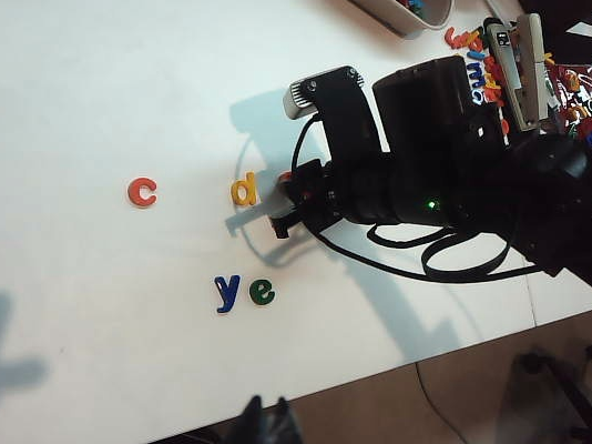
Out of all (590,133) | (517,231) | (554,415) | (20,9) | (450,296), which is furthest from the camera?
(554,415)

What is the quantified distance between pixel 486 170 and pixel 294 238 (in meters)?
0.229

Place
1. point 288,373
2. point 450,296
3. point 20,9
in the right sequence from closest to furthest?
point 20,9
point 288,373
point 450,296

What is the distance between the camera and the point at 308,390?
484 mm

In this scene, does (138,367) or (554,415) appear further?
(554,415)

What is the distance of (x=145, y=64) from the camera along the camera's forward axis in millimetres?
456

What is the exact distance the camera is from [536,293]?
26.78 inches

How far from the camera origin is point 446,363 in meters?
1.635

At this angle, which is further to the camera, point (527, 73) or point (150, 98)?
point (527, 73)

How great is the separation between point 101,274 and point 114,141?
0.112 m

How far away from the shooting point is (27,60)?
1.338 ft

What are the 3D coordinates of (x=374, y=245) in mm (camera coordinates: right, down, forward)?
(86, 26, 552)

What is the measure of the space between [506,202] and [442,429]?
4.907ft

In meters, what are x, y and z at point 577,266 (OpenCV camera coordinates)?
(0.159, 0.025, 0.279)

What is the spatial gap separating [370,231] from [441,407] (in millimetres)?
1297

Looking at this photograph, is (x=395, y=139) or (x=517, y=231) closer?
(x=517, y=231)

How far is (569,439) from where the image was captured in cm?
188.3

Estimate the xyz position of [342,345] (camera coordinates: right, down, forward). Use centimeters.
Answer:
(4.7, 12.5, 51.1)

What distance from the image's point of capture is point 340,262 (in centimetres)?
52.6

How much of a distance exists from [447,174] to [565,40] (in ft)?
2.187

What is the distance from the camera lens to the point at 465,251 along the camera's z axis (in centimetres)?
62.4

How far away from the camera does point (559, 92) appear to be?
2.561 ft

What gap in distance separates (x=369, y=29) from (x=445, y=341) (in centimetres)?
38.2
